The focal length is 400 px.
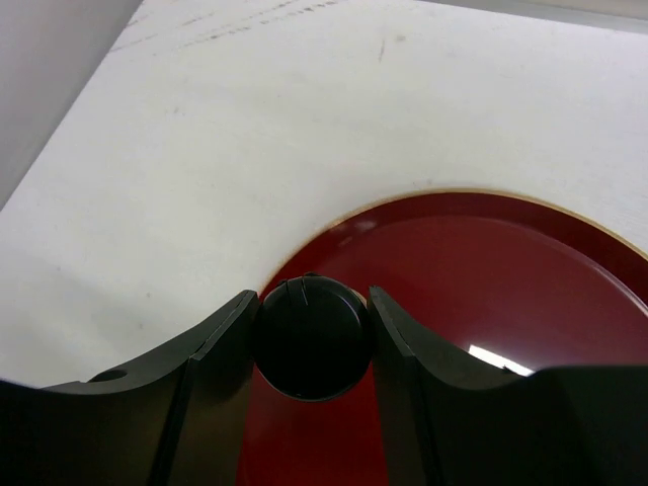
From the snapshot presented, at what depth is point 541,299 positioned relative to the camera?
0.849ft

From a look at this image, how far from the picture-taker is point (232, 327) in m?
0.108

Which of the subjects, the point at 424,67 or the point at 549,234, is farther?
the point at 424,67

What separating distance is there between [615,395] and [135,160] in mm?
406

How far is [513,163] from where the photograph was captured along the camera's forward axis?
0.295 meters

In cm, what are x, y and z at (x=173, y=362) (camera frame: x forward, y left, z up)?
(8.1, 3.1, -2.4)

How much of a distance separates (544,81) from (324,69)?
0.183 m

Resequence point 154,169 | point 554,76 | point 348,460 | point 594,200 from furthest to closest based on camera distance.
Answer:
point 154,169, point 554,76, point 594,200, point 348,460

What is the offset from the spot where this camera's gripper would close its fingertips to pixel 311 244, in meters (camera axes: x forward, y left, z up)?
(0.132, 0.005, 0.021)

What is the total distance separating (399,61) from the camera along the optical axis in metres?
0.346

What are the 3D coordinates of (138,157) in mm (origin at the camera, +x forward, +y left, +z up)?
(372, 176, 84)

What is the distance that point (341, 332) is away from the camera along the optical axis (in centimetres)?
12.2

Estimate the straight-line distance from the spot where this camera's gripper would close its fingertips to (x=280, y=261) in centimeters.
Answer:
16.0

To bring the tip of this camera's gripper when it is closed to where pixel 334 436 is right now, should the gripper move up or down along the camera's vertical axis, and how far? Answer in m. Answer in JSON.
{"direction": "down", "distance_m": 0.104}

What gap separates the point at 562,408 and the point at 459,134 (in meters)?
0.308

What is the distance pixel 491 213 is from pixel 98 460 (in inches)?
10.64

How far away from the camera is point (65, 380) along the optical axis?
0.312m

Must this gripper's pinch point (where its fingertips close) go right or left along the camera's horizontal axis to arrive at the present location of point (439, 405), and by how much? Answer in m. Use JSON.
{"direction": "right", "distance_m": 0.021}

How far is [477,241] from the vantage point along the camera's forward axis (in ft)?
0.916

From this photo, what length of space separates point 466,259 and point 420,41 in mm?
204

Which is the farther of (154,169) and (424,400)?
(154,169)

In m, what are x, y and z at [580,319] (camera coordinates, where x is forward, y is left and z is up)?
(0.250, -0.162, -0.046)

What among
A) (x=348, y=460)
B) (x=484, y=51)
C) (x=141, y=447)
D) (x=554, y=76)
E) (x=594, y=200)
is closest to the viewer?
(x=141, y=447)

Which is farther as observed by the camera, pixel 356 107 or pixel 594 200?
pixel 356 107

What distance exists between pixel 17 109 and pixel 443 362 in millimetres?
544

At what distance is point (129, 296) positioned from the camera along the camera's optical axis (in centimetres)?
32.5

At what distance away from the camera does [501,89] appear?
1.040 ft
